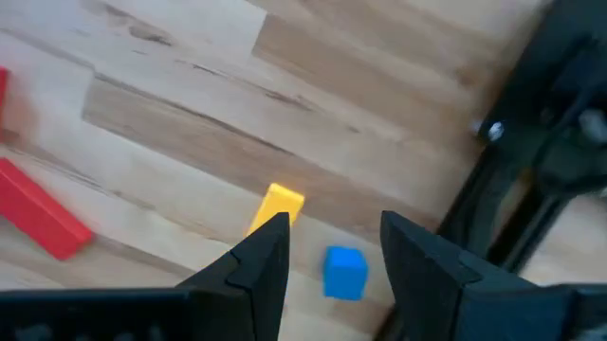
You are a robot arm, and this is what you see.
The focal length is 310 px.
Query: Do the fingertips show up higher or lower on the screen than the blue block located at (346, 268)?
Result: higher
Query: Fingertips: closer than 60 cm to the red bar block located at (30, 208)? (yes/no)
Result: yes
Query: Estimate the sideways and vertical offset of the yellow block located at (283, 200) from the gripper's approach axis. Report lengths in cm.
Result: 3.2 cm left, then 5.3 cm down
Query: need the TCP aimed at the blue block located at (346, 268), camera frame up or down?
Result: down
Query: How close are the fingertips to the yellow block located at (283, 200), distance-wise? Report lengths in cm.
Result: 14.3 cm
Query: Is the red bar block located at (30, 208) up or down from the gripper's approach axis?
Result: down
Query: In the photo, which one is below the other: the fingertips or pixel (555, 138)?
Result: the fingertips
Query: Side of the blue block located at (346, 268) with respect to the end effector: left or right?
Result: right
